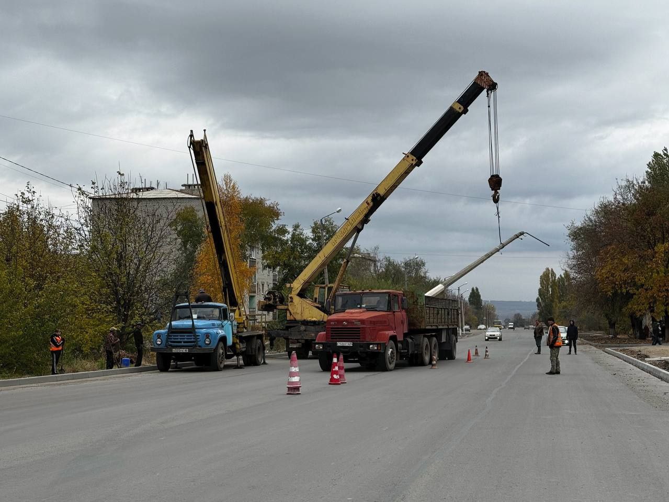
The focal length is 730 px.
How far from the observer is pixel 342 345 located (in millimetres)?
23750

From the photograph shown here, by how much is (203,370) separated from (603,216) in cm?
3868

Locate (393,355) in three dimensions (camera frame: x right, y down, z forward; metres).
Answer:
(1.96, 3.50, 24.56)

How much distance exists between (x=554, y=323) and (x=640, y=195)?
32.1 m

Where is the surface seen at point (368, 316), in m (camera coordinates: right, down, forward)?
(1.11, 2.13, 23.92)

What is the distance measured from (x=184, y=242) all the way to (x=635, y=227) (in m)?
31.9

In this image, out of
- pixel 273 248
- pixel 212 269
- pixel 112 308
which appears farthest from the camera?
pixel 273 248

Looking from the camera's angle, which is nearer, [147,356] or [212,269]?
[147,356]

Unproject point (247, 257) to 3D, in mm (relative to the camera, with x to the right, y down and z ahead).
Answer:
(-7238, 567, 61253)

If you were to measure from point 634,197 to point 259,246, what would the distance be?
1244 inches

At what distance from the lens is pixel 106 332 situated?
27.8 metres

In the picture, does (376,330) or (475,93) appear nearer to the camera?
(376,330)

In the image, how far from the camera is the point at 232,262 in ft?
92.1

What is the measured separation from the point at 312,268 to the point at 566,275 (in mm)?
45232

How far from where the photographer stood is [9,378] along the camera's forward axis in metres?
21.3

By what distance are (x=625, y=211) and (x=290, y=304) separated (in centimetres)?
2838

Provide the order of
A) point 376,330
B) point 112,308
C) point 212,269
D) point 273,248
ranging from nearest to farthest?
point 376,330
point 112,308
point 212,269
point 273,248

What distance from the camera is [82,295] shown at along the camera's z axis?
26878 mm

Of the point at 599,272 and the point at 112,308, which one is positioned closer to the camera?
the point at 112,308

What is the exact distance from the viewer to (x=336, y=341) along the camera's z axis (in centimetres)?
2395

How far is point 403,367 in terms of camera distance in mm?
26780

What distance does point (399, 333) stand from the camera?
82.9 feet

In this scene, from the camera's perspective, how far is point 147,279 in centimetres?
3222
